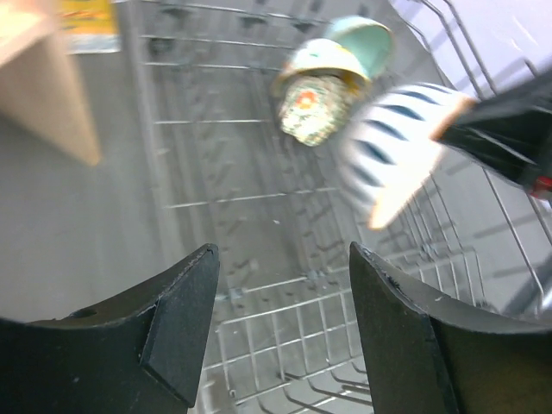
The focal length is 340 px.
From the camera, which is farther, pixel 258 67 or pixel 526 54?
pixel 526 54

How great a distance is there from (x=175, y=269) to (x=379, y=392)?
75 mm

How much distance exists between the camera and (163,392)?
8.5 cm

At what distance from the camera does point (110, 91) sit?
17.30 inches

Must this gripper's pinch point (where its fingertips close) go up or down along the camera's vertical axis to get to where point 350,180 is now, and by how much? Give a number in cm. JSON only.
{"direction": "up", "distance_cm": 3.7}

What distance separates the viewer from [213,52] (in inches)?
20.19

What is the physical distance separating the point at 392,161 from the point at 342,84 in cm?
26.8

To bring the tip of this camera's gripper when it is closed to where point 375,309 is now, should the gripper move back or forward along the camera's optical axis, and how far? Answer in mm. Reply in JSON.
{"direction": "back", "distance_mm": 44}

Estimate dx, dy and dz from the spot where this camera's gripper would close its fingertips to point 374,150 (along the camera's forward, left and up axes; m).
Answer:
(0.056, -0.056, 0.054)

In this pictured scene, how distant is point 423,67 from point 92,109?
0.610 meters

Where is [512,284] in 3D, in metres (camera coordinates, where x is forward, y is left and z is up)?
(0.546, -0.381, -0.126)

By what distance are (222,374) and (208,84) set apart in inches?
15.22

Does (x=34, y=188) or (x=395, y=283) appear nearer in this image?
(x=395, y=283)

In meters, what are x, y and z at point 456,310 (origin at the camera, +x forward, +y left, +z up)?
(0.075, -0.040, -0.023)

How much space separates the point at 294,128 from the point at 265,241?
0.156 metres

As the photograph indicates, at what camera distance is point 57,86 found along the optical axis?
0.277 m

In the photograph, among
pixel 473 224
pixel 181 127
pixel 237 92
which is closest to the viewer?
pixel 181 127

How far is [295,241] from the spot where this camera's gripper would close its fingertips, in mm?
302

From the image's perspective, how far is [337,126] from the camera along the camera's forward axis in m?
0.465

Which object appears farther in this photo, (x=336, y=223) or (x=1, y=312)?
(x=336, y=223)

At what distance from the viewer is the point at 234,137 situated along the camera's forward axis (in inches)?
18.75

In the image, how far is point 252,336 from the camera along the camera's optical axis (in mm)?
389

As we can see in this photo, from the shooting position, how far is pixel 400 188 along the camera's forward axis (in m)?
0.209

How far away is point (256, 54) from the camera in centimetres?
53.8

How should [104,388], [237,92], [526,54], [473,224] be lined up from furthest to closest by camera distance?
[526,54]
[473,224]
[237,92]
[104,388]

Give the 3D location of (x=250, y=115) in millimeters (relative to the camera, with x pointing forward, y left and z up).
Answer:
(498, 44, 137)
